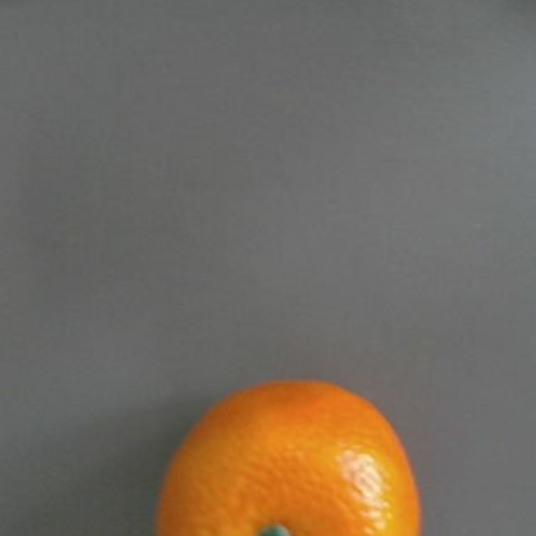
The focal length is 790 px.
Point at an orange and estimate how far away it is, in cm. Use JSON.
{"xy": [287, 502], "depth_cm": 19.7}
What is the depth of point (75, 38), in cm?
26.9
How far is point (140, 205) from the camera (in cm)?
26.2
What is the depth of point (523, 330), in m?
0.254
